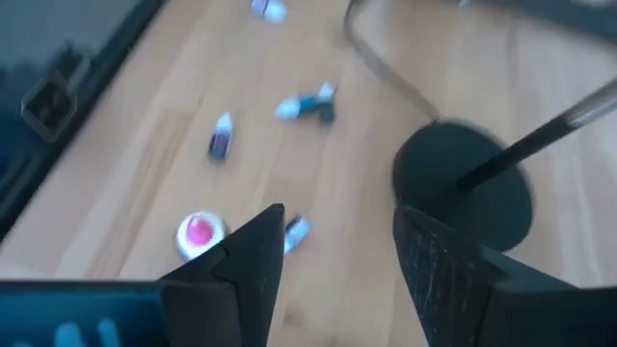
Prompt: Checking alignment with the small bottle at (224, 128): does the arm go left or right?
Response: Left!

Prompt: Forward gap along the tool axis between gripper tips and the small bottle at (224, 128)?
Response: The small bottle at (224, 128) is 21 centimetres ahead.

